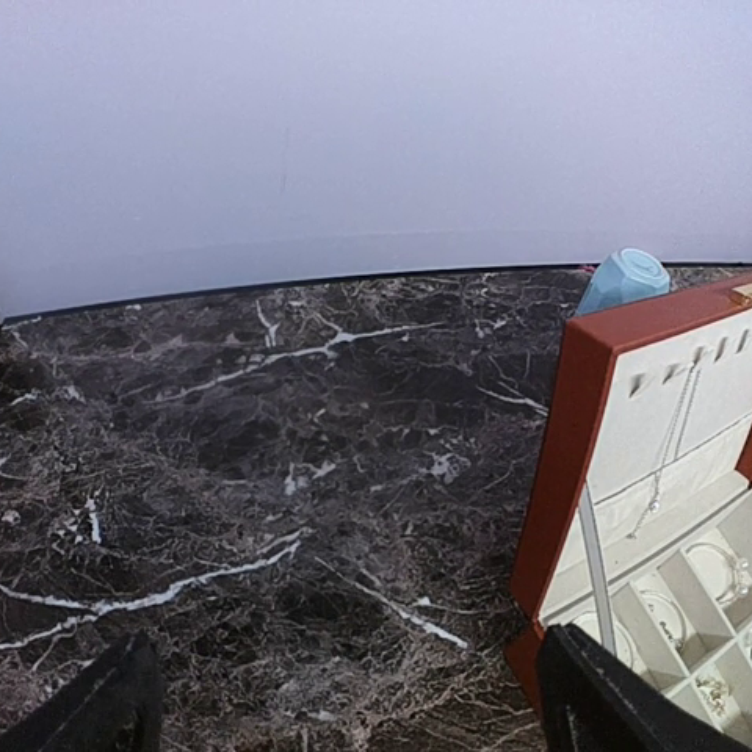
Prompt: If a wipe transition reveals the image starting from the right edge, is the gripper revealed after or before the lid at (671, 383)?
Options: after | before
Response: after

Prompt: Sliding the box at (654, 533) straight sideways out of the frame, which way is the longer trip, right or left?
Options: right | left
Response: left

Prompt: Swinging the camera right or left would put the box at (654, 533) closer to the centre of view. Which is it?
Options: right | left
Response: right

